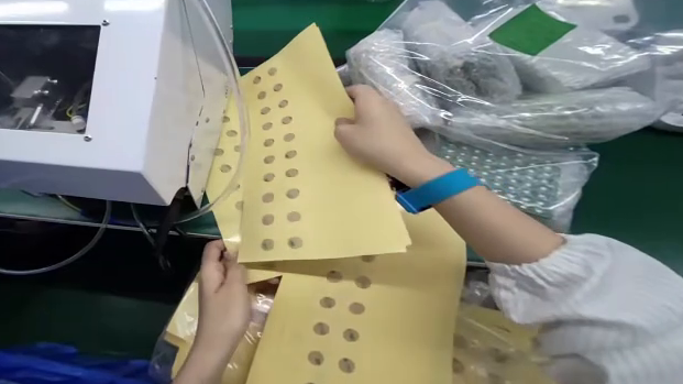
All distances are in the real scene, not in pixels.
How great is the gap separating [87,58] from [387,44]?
0.305m

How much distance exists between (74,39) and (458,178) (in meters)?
0.303

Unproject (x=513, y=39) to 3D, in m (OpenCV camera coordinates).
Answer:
(0.147, -0.185, 0.362)

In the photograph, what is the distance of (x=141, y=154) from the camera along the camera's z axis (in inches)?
6.76

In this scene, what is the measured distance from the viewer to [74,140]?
16.0 centimetres

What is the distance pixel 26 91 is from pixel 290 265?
1.057ft

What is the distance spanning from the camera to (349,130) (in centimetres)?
33.2

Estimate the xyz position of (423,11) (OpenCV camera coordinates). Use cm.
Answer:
(9.5, -28.1, 42.9)

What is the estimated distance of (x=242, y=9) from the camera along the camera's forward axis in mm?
733

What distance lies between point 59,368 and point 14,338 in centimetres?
56.6

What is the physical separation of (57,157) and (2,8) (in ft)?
0.438

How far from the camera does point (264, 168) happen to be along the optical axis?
398mm

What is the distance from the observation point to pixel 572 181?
43.9cm

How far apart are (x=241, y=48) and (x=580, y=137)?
2.356 feet

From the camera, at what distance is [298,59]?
1.361 ft

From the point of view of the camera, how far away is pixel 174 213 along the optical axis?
32.6 centimetres

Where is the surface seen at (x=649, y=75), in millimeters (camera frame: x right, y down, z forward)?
(348, -196, 555)

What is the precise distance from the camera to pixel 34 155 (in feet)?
0.514
